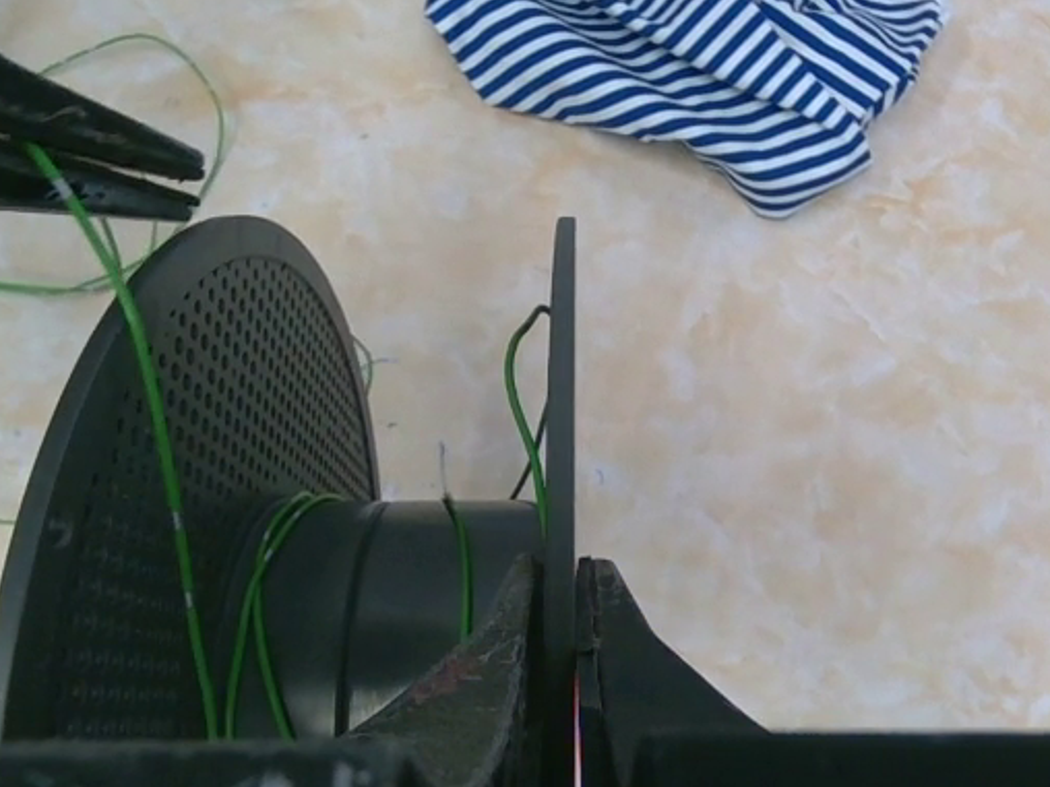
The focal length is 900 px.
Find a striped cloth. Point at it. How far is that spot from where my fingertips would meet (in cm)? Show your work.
Where the fingertips would meet: at (573, 576), depth ≈ 14.9 cm
Striped cloth: at (734, 52), depth ≈ 37.7 cm
Forward = object depth - fingertip depth = 37.7 - 14.9 = 22.8 cm
Right of the fingertips ≈ 6.2 cm
Down from the fingertips ≈ -19.0 cm
Straight-line distance = √(forward² + right² + down²) = √(22.8² + 6.2² + (-19.0)²) = 30.3 cm
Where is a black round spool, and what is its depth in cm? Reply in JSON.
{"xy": [89, 668], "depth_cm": 11.9}
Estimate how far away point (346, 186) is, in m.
0.400
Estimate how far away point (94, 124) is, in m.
0.129
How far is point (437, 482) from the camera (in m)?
0.377
